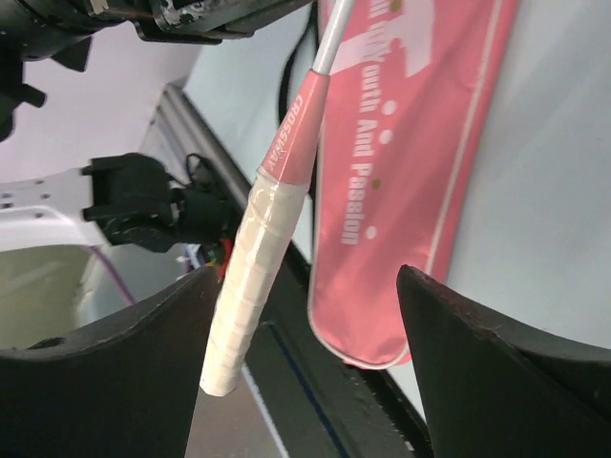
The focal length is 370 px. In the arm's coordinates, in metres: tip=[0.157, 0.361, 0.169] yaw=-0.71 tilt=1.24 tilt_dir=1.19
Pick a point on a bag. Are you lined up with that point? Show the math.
Bag: at (414, 72)
Spot straight below the gripper: (462, 288)
Error right in the image ≈ -0.012 m
Error up in the image ≈ 0.164 m
Image right, in the arm's axes = (cos(yaw), sin(yaw)) = (cos(-0.71), sin(-0.71)) = (0.758, -0.652)
Image up, in the arm's axes = (-sin(yaw), cos(yaw)) = (0.652, 0.758)
Move = error right × image right + error up × image up = -0.012 × (0.758, -0.652) + 0.164 × (0.652, 0.758) = (0.098, 0.132) m
Target = tip + move = (0.157, 0.361) + (0.098, 0.132) = (0.255, 0.493) m
Length of the move = √(0.098² + 0.132²) = 0.164 m
Lined up (within 0.02 m)? 0.164 ≥ 0.02, so no
